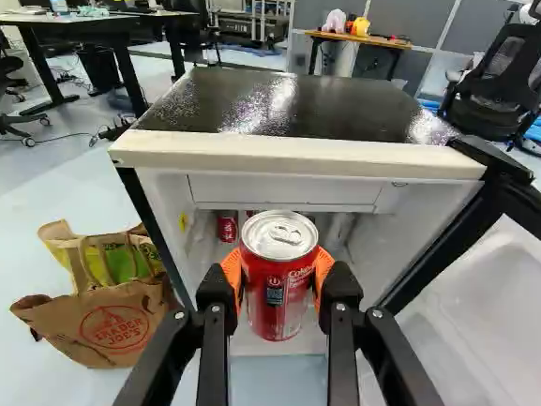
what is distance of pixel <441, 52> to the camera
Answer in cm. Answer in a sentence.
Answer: The z-distance from the camera to pixel <441, 52> is 241.7 centimetres.
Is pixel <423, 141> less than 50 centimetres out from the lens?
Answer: yes
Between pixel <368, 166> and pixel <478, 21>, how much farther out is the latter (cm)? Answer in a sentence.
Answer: The distance from the camera to pixel <478, 21> exceeds that to pixel <368, 166> by 191.1 centimetres.
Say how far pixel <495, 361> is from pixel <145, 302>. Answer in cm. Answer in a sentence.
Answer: The distance separating pixel <495, 361> and pixel <145, 302> is roughly 76.2 centimetres.
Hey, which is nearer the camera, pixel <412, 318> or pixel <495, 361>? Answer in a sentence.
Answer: Between pixel <412, 318> and pixel <495, 361>, the one that comes first in depth is pixel <495, 361>.
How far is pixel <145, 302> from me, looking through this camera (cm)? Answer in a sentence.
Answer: Relative to the camera, pixel <145, 302> sits at a depth of 65.0 centimetres.
